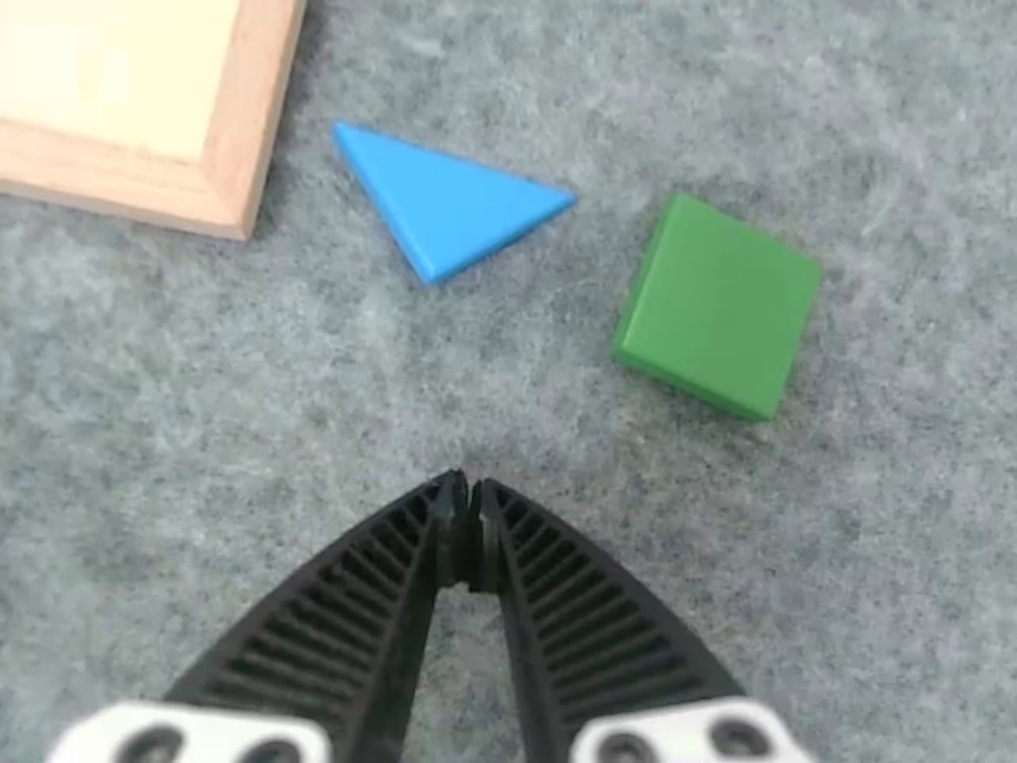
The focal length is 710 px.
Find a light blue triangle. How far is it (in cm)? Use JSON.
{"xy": [447, 207], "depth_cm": 13.6}
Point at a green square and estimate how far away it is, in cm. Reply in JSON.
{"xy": [720, 301], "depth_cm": 14.3}
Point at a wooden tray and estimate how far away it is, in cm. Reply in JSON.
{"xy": [255, 135], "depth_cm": 12.9}
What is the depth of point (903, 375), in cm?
16.1
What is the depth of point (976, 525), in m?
0.160
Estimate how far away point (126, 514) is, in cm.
12.6
